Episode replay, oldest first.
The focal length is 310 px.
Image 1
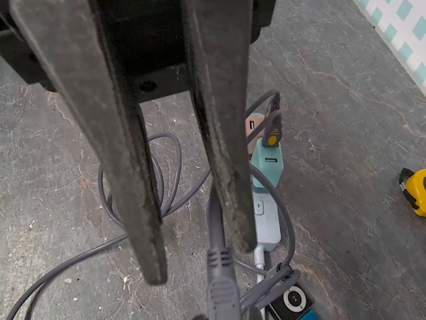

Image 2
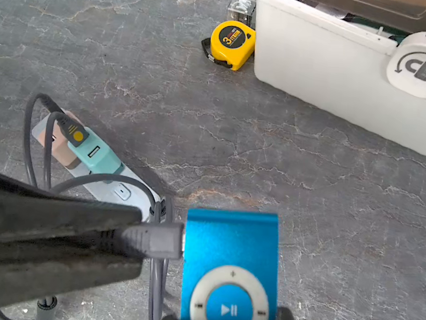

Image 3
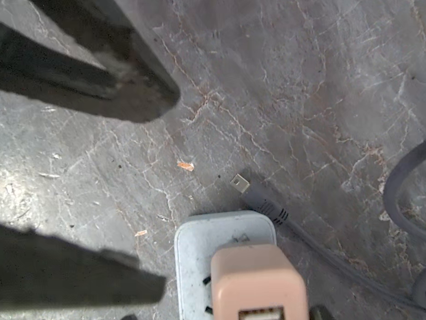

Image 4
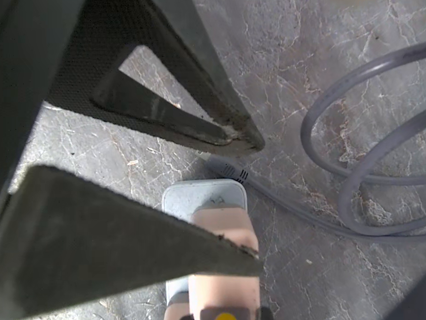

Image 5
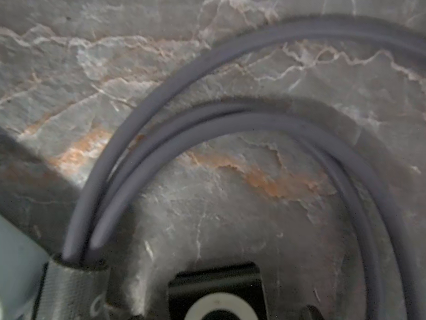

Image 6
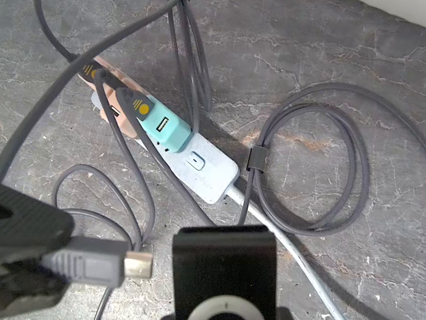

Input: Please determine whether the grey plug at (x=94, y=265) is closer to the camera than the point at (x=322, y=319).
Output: yes
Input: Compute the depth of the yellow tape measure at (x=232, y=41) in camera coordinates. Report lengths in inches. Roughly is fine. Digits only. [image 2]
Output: 16
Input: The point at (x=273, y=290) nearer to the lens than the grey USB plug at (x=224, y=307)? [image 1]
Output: no
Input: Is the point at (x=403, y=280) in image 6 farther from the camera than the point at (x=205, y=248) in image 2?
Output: yes
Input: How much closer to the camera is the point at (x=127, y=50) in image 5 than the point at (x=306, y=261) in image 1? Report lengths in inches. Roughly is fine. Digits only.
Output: 10
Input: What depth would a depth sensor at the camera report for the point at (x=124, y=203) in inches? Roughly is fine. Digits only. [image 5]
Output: 3
